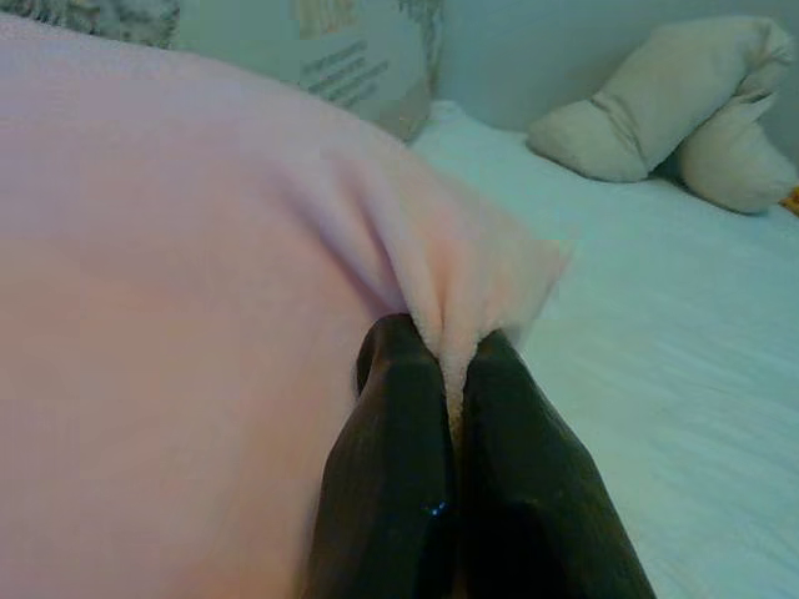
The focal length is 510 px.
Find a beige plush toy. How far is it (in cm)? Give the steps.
Pixel: (662, 114)
Endpoints: (544, 115), (763, 115)
Size in pixels = 763 - 544 = 219 px
Physical size ≈ 35.7 cm
Depth = focal length · physical size / size in pixels = 510 · 35.7 / 219 = 83.1 cm
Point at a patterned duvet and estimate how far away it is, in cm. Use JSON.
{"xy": [362, 56], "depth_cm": 68.4}
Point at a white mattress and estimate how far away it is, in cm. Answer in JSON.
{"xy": [649, 374], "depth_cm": 47.0}
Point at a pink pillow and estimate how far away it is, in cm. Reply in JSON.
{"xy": [175, 313], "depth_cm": 10.1}
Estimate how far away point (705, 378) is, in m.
0.485
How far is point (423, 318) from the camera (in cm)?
8.2
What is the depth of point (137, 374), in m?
0.089
